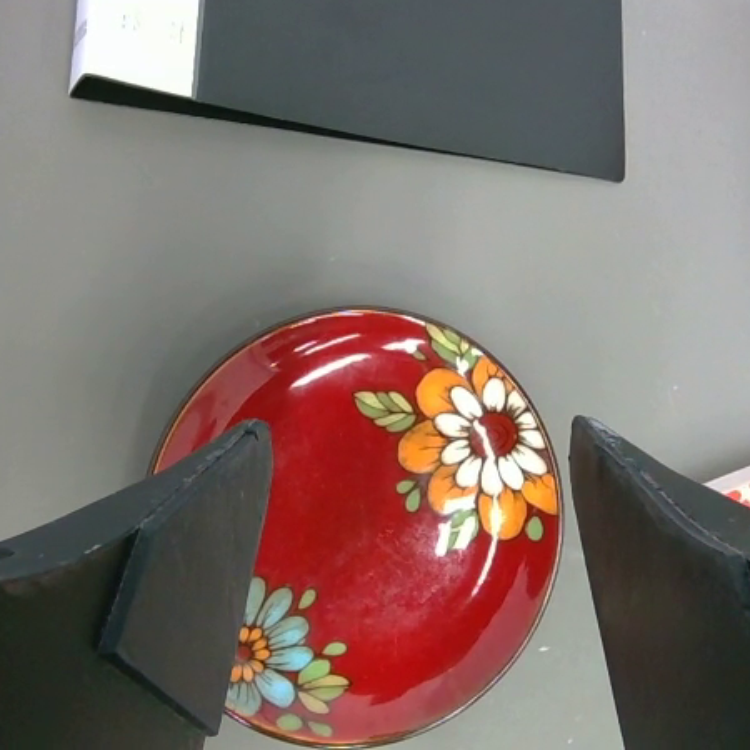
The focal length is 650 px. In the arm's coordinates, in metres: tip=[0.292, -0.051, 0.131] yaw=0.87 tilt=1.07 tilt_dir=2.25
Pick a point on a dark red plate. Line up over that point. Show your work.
Dark red plate: pixel (410, 542)
Going straight down, the gripper lands at: (336, 447)
Error right in the image ≈ 0.030 m
Error up in the image ≈ -0.037 m
Image right, in the arm's axes = (cos(yaw), sin(yaw)) = (cos(0.87), sin(0.87)) = (0.645, 0.764)
Image up, in the arm's axes = (-sin(yaw), cos(yaw)) = (-0.764, 0.645)
Move = error right × image right + error up × image up = 0.030 × (0.645, 0.764) + (-0.037) × (-0.764, 0.645) = (0.048, -0.001) m
New position = tip + move = (0.292, -0.051) + (0.048, -0.001) = (0.340, -0.052) m
Length of the move = √(0.048² + (-0.001)²) = 0.048 m
Lined up before the move (within 0.02 m)? 0.048 ≥ 0.02, so no
